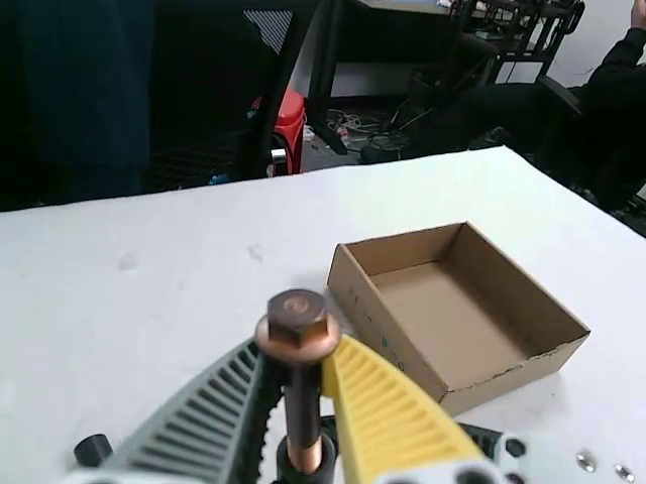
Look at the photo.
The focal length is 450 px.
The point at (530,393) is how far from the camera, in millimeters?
452

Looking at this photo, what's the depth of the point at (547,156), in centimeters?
172.8

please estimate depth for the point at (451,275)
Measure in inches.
22.7

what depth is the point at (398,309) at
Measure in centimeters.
51.7

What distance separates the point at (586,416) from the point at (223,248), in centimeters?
41.1

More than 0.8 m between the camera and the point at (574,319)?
No.

